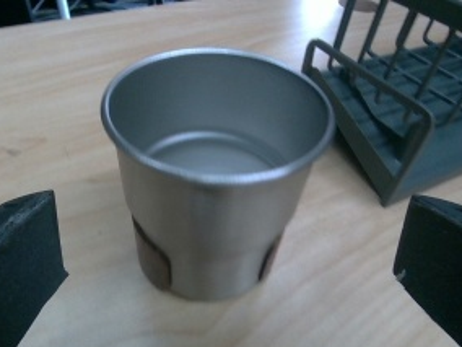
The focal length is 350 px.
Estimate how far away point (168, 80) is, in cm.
14.8
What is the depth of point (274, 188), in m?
0.10
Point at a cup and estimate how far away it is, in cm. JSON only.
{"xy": [217, 119], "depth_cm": 16.8}
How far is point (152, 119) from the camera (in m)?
0.16
